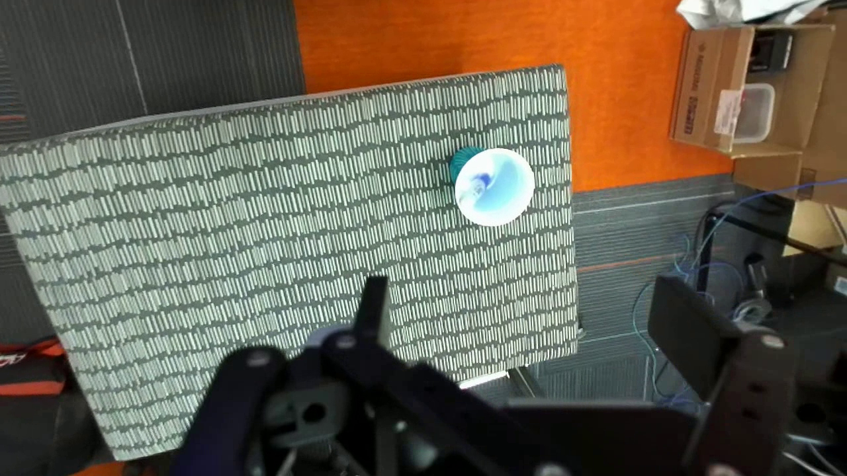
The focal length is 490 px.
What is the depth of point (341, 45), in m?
1.08
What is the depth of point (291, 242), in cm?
67.3
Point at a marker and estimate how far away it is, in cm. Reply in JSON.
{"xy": [474, 189], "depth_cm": 62.3}
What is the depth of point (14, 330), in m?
1.19
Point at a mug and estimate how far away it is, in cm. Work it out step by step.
Position in the image: (513, 192)
Edges: (454, 191), (534, 177)
Size in pixels = sqrt((534 - 454)^2 + (191 - 177)^2) = 81 px
Physical size: about 9.6 cm
Depth = focal length * physical size / size in pixels = 490 * 9.6 / 81 = 58.1 cm
